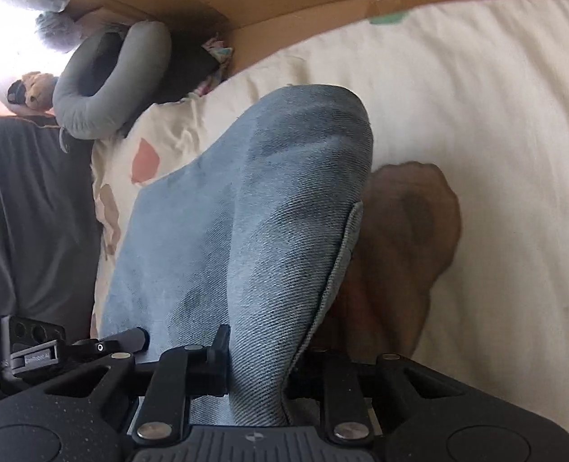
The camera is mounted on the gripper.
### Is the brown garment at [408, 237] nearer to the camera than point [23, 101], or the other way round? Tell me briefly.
The brown garment at [408, 237], by the look of it.

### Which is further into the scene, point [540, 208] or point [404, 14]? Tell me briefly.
That would be point [404, 14].

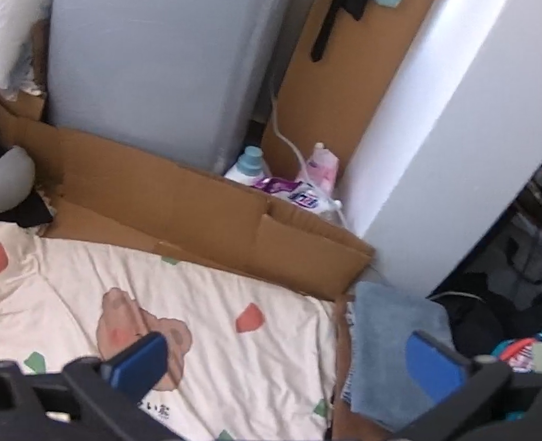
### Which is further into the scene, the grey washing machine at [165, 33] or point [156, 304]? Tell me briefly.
That would be point [156, 304].

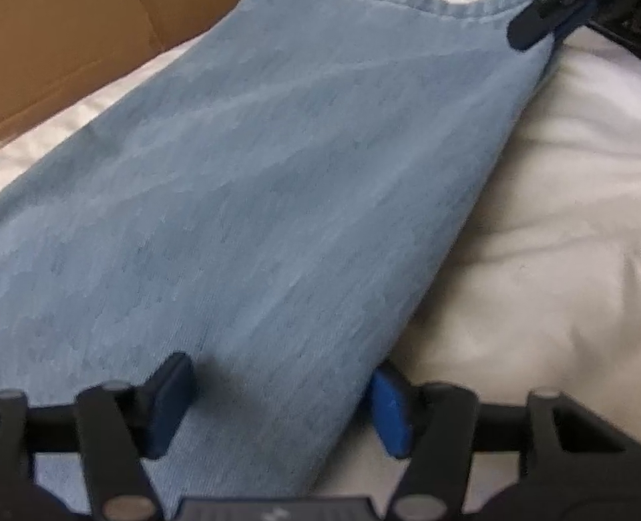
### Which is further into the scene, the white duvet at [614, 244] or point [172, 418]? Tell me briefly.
That would be the white duvet at [614, 244].

